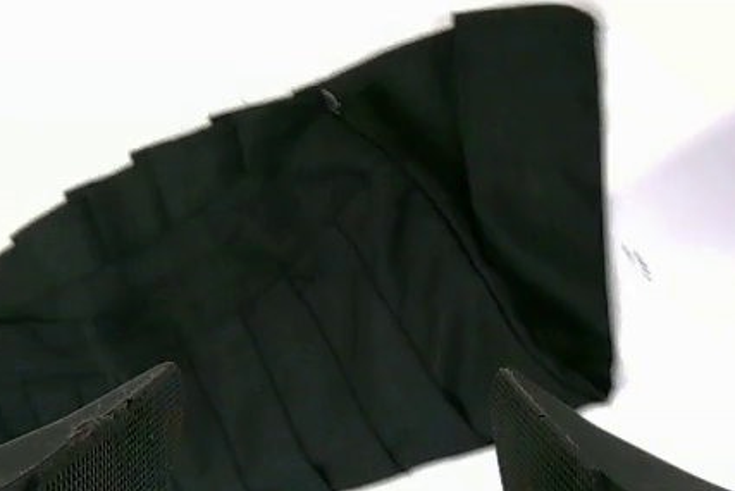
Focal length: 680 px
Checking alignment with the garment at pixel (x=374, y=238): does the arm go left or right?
right
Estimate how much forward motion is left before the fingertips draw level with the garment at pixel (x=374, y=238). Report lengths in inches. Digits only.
6.3
